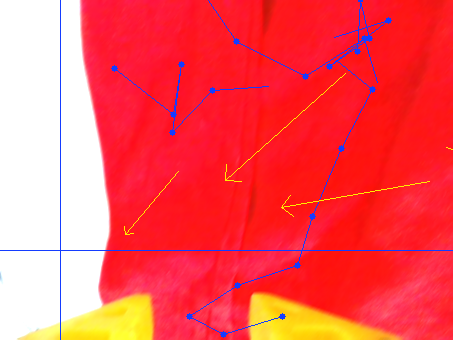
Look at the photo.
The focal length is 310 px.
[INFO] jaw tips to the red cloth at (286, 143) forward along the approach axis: 1.6 inches.
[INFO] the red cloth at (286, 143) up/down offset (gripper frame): 1.5 inches up.
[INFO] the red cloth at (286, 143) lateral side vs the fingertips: Right.
